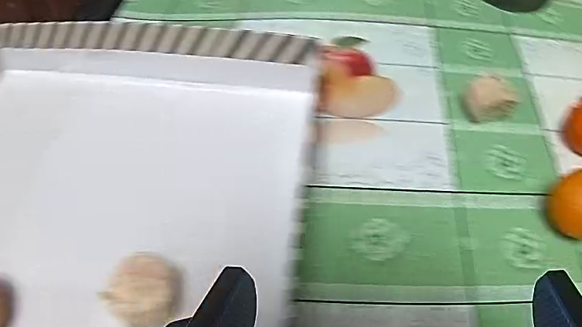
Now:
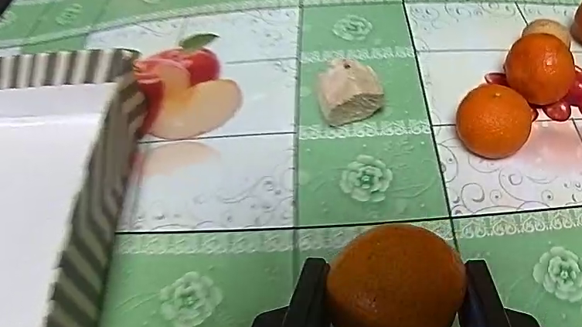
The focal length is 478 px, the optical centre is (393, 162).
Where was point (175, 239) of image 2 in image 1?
[358, 193]
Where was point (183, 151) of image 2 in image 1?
[356, 127]
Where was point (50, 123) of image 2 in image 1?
[223, 90]
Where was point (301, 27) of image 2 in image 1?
[435, 43]
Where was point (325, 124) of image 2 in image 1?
[469, 119]
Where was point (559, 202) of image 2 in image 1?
out of view
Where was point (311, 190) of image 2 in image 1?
[465, 166]
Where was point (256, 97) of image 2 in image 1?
[410, 93]
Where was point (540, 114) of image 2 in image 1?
out of view
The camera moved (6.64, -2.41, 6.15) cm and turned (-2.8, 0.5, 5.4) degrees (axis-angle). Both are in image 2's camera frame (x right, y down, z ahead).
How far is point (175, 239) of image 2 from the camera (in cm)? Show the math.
Same point in image 1: (358, 193)
Lens distortion: too large to triangulate
Depth by eye ≈ 16.7 cm
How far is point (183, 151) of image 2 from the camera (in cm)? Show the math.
Same point in image 1: (356, 127)
Lens distortion: too large to triangulate
Depth by eye ≈ 19.2 cm
